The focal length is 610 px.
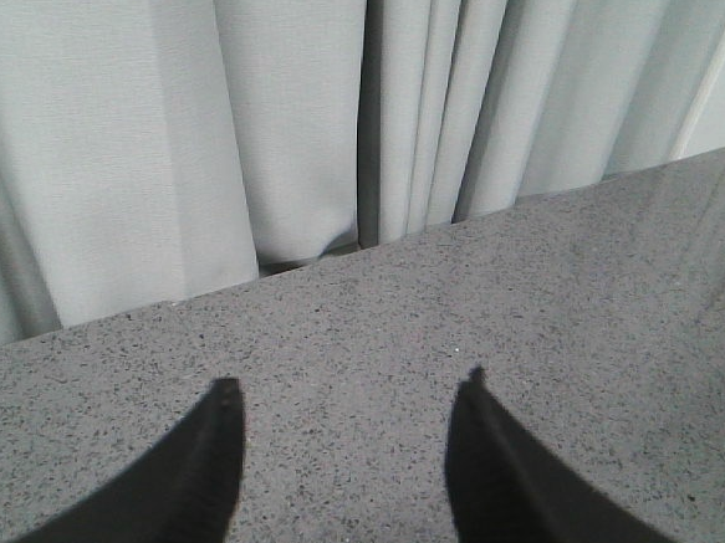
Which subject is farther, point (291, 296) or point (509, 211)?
point (509, 211)

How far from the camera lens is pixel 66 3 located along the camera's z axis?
253mm

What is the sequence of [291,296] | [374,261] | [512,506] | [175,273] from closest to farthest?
[512,506], [175,273], [291,296], [374,261]

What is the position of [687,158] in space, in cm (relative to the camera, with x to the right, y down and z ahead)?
(34.4, -12.0, 65.8)

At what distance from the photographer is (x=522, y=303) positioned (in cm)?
41.9

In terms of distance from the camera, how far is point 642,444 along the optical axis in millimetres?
336

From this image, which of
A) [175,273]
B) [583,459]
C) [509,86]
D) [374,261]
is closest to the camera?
[583,459]

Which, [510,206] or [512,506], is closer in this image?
[512,506]

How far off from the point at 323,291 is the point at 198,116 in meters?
0.14

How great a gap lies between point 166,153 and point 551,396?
0.822ft

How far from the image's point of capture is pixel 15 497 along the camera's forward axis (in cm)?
27.0

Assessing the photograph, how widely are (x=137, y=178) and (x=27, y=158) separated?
0.05 m

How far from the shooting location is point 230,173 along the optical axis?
14.04 inches

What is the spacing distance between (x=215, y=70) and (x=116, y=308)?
15.1cm

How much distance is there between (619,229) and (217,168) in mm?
345

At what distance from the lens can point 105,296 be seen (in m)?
0.35

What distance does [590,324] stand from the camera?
411 mm

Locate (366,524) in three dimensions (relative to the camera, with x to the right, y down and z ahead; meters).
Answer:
(0.002, 0.114, 0.281)

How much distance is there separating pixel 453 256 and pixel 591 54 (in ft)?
0.72

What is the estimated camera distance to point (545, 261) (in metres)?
0.46

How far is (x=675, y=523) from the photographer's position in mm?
301

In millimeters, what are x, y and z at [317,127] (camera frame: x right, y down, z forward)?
(-30, -97, 409)
